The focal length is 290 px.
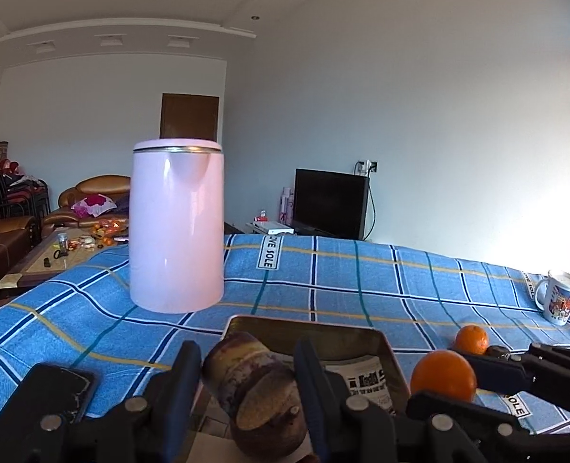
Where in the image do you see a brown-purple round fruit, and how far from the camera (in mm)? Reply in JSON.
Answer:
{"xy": [255, 402], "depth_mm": 98}

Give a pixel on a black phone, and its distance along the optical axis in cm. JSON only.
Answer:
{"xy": [74, 392], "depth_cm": 16.0}

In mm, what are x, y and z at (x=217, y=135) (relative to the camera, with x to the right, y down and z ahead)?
(-1005, -1526, 4323)

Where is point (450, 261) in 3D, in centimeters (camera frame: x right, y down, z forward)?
(34.1, 4.9, 53.0)

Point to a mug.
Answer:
(558, 296)

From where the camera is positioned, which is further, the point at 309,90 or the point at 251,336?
the point at 309,90

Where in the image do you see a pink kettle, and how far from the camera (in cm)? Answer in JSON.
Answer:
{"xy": [176, 225], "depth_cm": 32.4}

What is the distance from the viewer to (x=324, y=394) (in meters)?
0.078

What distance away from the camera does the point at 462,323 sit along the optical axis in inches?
15.03

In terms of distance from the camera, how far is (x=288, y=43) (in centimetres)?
257.8

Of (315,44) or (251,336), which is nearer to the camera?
(251,336)

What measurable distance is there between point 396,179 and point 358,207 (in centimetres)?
30.2

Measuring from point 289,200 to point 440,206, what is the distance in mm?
1370

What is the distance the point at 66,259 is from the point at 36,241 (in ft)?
5.913

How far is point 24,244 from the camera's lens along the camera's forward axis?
6.537 ft

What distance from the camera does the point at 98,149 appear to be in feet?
11.021

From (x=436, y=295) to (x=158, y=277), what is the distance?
17.81 inches

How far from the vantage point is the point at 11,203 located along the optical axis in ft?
7.788

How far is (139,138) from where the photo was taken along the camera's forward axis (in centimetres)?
368.1

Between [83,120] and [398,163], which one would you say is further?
[83,120]

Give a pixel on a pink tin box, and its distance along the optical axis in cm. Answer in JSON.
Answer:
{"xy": [391, 359], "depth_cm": 22.5}

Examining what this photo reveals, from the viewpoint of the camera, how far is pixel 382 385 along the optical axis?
0.223 m
